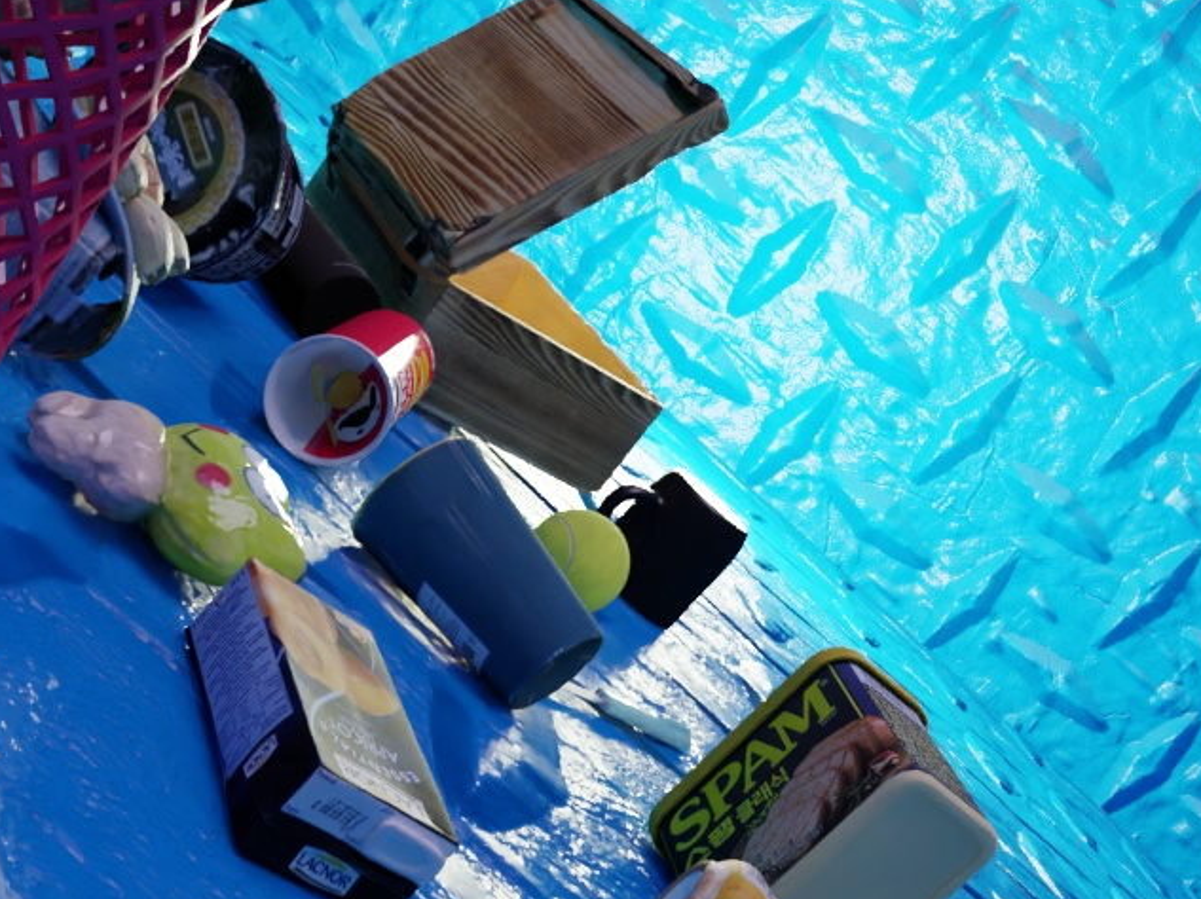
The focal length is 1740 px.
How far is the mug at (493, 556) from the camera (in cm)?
85.5
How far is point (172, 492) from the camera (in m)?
0.645
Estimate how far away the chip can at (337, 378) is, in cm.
101.8
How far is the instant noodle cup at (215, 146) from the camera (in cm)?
100.4
